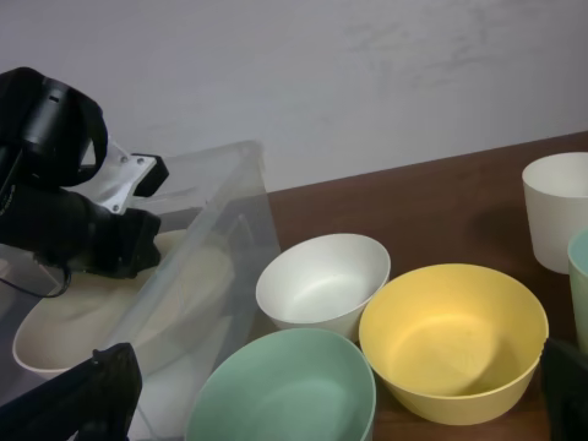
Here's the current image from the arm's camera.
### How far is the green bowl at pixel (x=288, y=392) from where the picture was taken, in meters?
Roughly 0.296 meters from the viewpoint.

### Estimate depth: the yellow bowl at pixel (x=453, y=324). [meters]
It's roughly 0.316 meters from the lens.

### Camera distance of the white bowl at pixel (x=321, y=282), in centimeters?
It's about 40.2 centimeters away.

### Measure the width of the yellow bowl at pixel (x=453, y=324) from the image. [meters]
Somewhere near 0.117 meters.

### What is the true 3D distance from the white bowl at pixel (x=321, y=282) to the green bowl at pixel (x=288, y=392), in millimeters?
Just about 127 millimeters.

